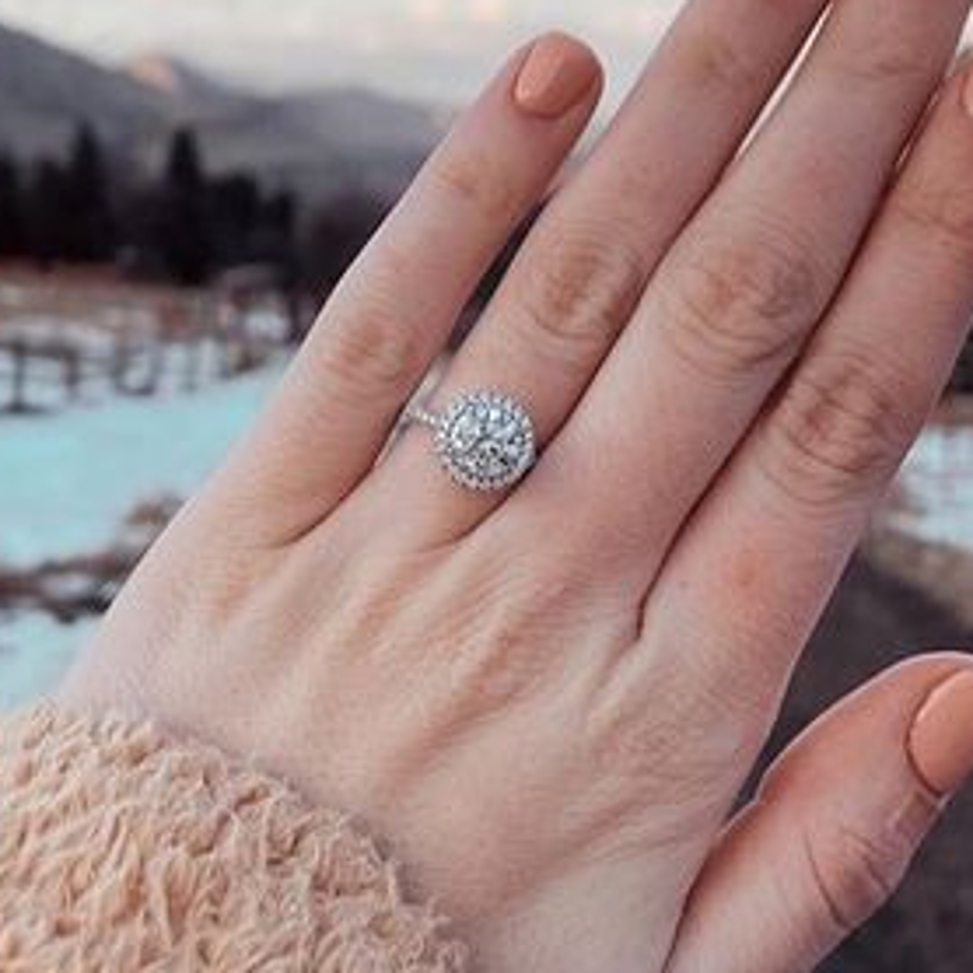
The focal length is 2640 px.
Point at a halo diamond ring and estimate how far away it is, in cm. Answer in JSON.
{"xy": [481, 439], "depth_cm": 27.6}
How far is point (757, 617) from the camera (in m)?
0.28
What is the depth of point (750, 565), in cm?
27.7
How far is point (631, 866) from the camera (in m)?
0.27
